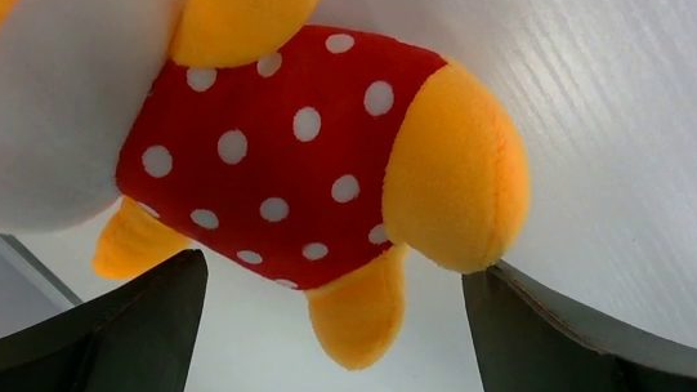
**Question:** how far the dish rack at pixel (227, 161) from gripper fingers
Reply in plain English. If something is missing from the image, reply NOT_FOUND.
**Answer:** NOT_FOUND

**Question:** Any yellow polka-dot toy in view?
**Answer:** Yes

